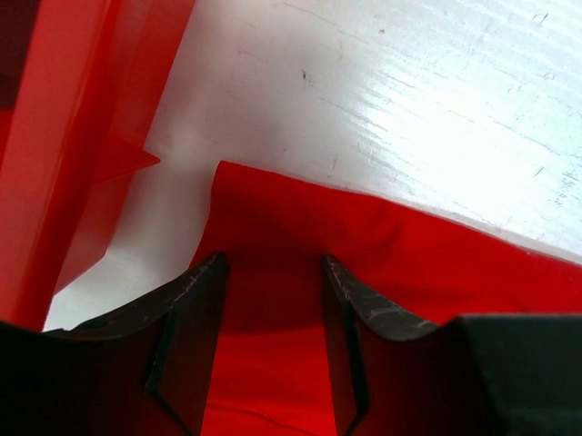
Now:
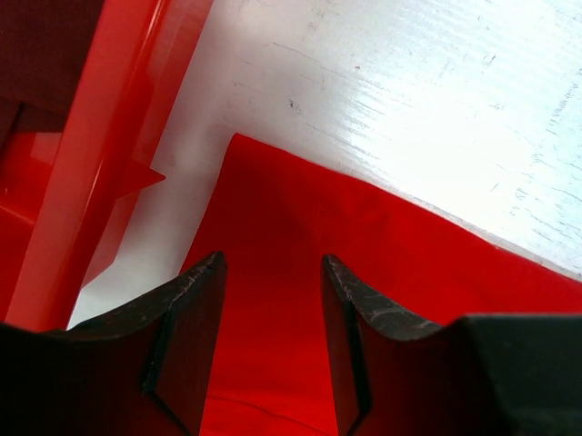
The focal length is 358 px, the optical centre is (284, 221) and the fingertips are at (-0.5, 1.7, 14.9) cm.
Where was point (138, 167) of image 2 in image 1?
[127, 148]
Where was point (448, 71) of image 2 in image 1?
[490, 34]
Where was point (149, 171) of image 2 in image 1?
[141, 152]
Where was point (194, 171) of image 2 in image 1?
[193, 157]
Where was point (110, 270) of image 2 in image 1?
[101, 264]
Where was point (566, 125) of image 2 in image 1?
out of view
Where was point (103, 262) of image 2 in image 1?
[90, 256]
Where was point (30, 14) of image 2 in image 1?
out of view
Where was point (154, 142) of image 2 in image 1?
[146, 120]
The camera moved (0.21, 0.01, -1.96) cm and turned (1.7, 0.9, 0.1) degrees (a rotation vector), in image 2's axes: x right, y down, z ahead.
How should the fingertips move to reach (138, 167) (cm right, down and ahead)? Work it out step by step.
In image 1: (127, 148)
Lens distortion: small
Corrected for the turn = (127, 148) rotated by (-1.7, -0.9, -0.1) degrees = (121, 159)
Disparity in x = 121 - 138 = -17 px
Pixels from centre = 121 - 284 = -163 px
Depth = (focal length × move right - pixels from centre × move ahead) / disparity = (358 × 0.21 - (-163) × (-1.96)) / (-17) = (75.18 - 319.48) / (-17) = -244.3 / (-17) = 14.4 cm
Right of the camera = (x - centre x) × depth / focal length = (138 - 284) × 14.4 / 358 = -5.9 cm
Down from the camera = (y - centre y) × depth / focal length = (167 - 221) × 14.4 / 358 = -2.2 cm
Offset = (right, down, depth) - fingertips = (-5.9, -2.2, 14.4) - (-0.5, 1.7, 14.9) = (-5.4, -3.9, -0.5) cm
Between the fingers? no
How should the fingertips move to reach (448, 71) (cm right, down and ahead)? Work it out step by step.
In image 1: (490, 34)
Lens distortion: small
Corrected for the turn = (490, 34) rotated by (-1.7, -0.9, -0.1) degrees = (479, 49)
Disparity in x = 479 - 448 = 31 px
Pixels from centre = 479 - 284 = 195 px
Depth = (focal length × move right - pixels from centre × move ahead) / disparity = (358 × 0.21 - 195 × (-1.96)) / 31 = (75.18 - (-382.2)) / 31 = 457.38 / 31 = 14.8 cm
Right of the camera = (x - centre x) × depth / focal length = (448 - 284) × 14.8 / 358 = 6.8 cm
Down from the camera = (y - centre y) × depth / focal length = (71 - 221) × 14.8 / 358 = -6.2 cm
Offset = (right, down, depth) - fingertips = (6.8, -6.2, 14.8) - (-0.5, 1.7, 14.9) = (7.3, -7.9, -0.1) cm
Between the fingers? no
